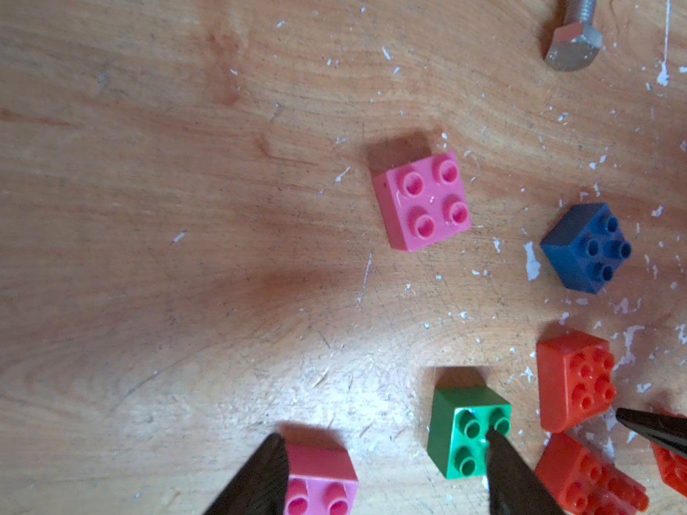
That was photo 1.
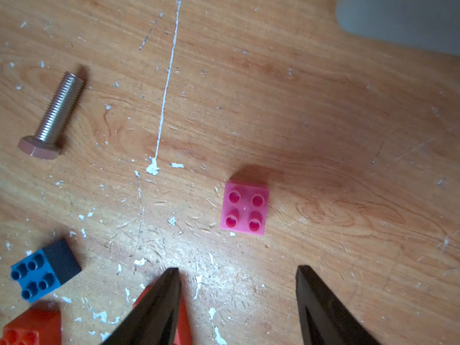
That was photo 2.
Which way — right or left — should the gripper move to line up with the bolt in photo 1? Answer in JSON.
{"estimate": "right"}
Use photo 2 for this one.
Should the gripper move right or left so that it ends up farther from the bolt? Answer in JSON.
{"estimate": "right"}
